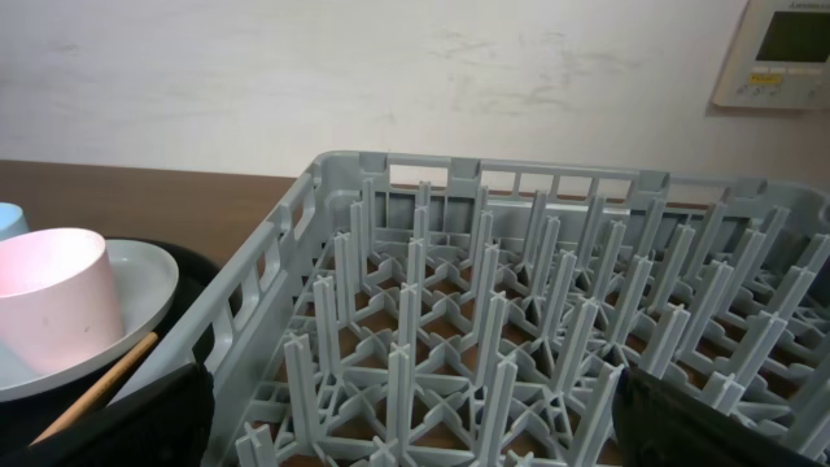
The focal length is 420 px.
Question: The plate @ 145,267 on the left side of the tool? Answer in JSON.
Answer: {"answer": true}

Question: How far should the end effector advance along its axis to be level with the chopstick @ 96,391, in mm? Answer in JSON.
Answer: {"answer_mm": 134}

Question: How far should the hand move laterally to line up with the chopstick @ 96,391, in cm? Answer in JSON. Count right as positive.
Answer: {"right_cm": -20.9}

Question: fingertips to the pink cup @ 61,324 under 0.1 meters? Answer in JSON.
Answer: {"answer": false}

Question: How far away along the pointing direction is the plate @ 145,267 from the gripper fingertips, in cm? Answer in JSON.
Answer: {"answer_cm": 27.5}

